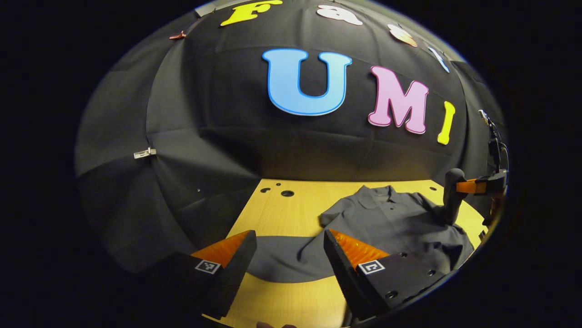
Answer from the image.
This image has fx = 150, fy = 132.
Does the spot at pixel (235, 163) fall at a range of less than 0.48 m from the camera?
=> No
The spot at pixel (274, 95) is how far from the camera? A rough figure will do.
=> Approx. 0.45 m
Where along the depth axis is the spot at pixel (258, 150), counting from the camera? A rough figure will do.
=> Approx. 0.58 m
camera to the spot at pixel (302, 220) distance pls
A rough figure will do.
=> Approx. 0.41 m
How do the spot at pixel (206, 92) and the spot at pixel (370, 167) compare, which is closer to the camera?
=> The spot at pixel (206, 92)
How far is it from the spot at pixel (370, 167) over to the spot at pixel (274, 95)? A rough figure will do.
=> Approx. 0.55 m
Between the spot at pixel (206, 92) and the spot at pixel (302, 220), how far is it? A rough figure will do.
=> Approx. 0.63 m
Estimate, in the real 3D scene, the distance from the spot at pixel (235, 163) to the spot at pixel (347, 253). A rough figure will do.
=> Approx. 0.60 m
